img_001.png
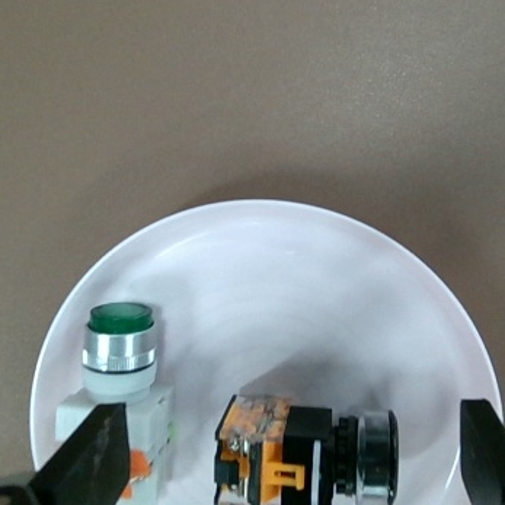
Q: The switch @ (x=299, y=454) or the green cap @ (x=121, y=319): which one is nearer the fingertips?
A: the switch
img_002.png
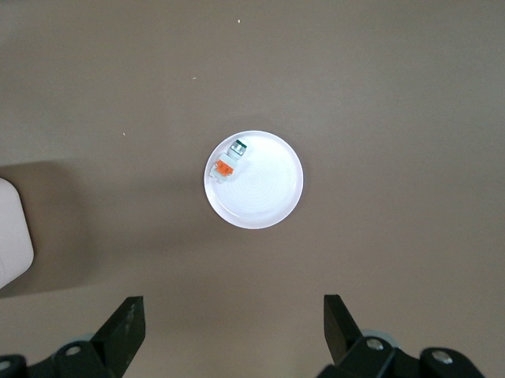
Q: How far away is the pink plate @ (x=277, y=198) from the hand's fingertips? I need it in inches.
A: about 17.0 inches
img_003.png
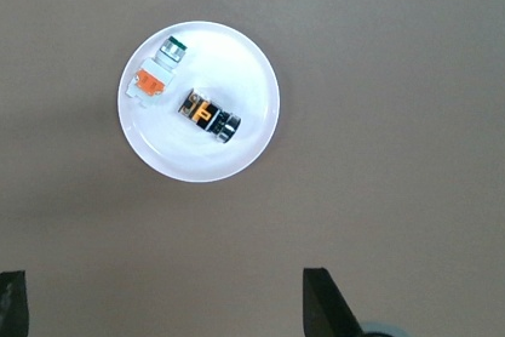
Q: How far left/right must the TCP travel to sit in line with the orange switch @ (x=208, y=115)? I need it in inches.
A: right by 1.2 inches
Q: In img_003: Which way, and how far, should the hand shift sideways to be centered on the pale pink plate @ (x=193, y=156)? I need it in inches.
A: right by 0.5 inches
